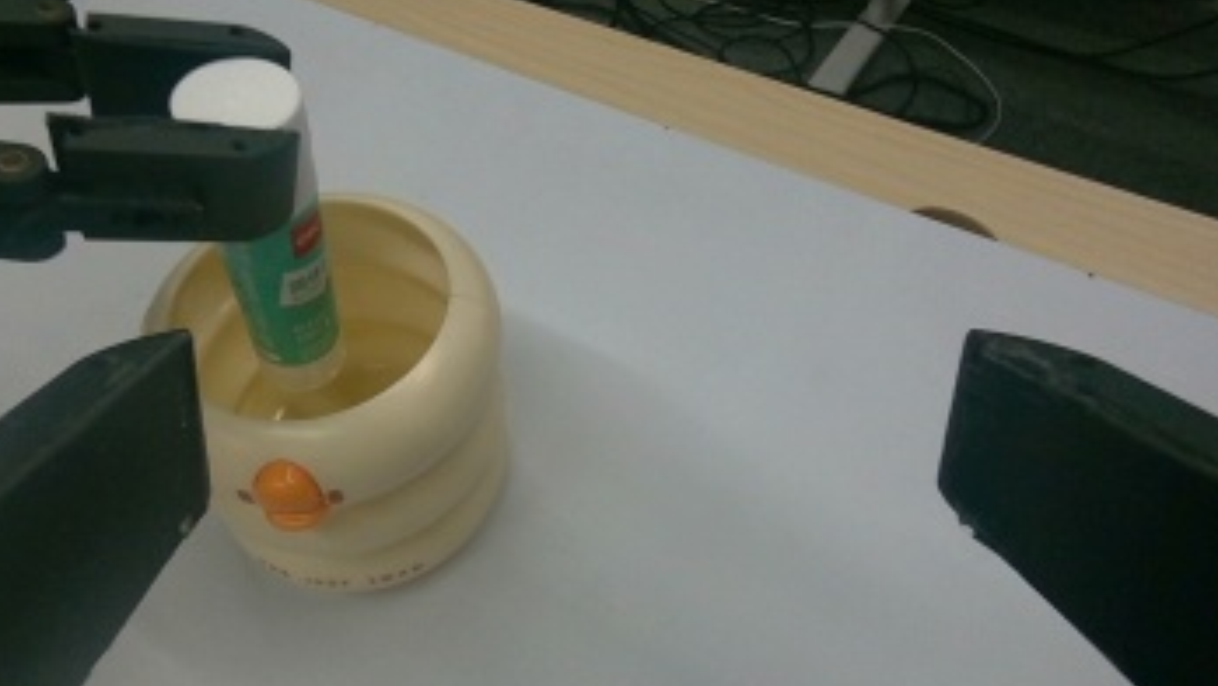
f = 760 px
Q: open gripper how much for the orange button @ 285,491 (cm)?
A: 1.4 centimetres wide.
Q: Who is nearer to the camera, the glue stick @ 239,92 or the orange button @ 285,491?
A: Pretty sure it's the glue stick.
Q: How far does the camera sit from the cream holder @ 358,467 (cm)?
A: That's 18.7 centimetres.
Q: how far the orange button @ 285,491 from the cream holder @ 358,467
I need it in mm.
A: Looks like 18 millimetres.
